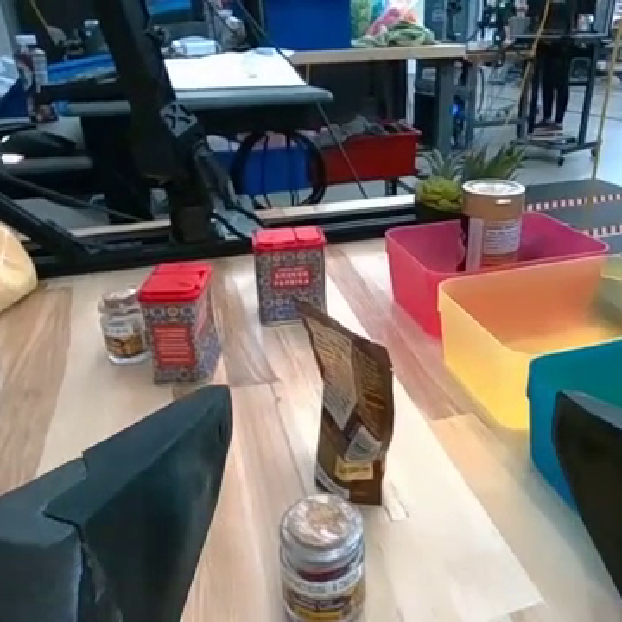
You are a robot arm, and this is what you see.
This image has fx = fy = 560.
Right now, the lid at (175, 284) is 361 millimeters from the gripper tips.
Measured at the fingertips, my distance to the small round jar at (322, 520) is 163 millimeters.
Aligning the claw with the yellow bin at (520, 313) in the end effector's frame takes 151 millimeters to the right and 120 millimeters down.
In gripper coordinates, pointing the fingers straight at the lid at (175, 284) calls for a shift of 142 millimeters to the left and 74 millimeters down.
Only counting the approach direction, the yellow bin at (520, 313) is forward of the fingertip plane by 384 millimeters.
